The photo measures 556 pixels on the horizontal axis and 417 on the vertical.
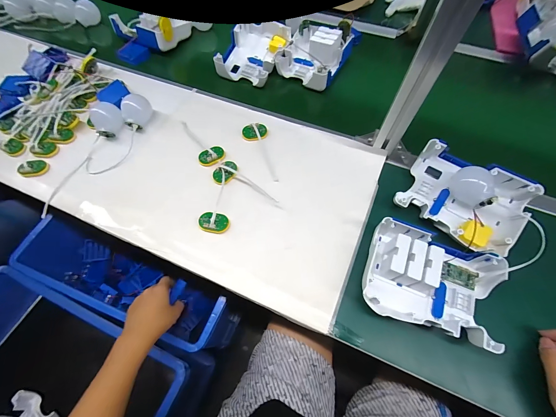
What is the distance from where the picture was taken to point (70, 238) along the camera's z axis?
705 mm

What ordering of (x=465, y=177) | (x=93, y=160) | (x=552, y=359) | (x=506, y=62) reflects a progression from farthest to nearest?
(x=506, y=62)
(x=93, y=160)
(x=465, y=177)
(x=552, y=359)

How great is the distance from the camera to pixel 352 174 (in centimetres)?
50.7

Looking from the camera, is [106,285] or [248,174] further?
[106,285]

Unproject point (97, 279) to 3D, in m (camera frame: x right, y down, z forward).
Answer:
(-0.530, 0.208, 0.742)

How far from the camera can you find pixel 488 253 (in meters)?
0.38

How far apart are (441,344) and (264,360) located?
0.32 meters

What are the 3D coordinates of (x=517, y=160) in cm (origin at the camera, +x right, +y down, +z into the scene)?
(120.7, -24.2, 127.0)

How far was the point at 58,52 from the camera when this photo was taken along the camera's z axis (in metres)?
0.68

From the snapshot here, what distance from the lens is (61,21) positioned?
0.76 m

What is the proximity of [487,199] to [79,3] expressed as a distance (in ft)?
3.68

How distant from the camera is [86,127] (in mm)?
572

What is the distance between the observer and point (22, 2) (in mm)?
769

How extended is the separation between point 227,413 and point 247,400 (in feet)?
0.15

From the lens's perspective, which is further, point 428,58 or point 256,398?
point 256,398

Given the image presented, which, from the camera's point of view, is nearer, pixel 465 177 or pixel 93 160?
pixel 465 177

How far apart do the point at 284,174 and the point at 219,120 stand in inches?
8.05

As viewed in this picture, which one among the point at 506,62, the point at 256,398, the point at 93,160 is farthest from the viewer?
the point at 506,62

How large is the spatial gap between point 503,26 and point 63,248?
1.36 meters

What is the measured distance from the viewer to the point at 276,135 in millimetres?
544

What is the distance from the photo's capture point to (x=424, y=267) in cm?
35.5

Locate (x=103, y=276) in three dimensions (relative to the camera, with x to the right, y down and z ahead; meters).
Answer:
(-0.517, 0.202, 0.749)

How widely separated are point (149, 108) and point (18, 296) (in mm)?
591
